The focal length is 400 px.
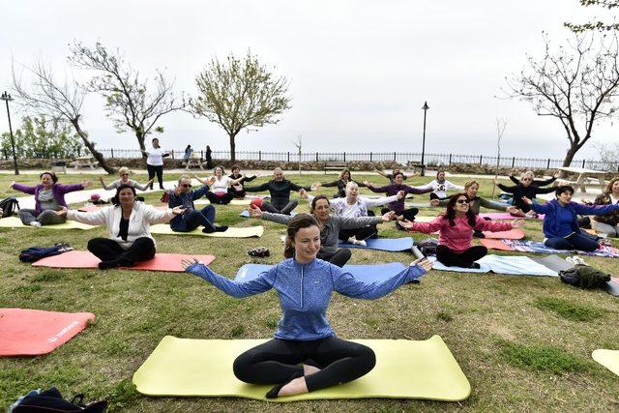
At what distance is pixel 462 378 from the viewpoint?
10.6ft

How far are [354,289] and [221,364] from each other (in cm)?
138

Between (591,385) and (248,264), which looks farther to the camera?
(248,264)

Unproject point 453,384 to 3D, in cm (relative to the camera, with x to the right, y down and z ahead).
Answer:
(115, 142, 317)

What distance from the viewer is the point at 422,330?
13.7ft

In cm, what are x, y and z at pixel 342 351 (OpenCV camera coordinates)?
(26, 112, 307)

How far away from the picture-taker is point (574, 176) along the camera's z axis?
62.3 ft

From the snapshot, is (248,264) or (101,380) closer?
(101,380)

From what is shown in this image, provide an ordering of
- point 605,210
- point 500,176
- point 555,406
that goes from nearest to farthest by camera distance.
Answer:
point 555,406 < point 605,210 < point 500,176

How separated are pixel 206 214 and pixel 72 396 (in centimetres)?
584

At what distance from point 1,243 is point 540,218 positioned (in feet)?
40.7

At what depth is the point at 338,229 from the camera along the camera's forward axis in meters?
5.98

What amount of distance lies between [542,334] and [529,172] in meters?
6.56

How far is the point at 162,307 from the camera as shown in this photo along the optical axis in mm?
4637

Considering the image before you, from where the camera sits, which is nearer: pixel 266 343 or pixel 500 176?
pixel 266 343

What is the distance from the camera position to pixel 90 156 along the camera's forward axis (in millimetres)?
28562

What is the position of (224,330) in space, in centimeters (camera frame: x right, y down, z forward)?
(-87, 128, 410)

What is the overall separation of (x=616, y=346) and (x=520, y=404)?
1.67 meters

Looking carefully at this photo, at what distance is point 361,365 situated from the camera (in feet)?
10.0

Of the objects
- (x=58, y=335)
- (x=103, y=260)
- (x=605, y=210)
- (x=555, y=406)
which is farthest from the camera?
(x=605, y=210)

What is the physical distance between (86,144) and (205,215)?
1631cm

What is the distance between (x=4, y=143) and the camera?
119ft

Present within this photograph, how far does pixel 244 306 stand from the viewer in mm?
4668
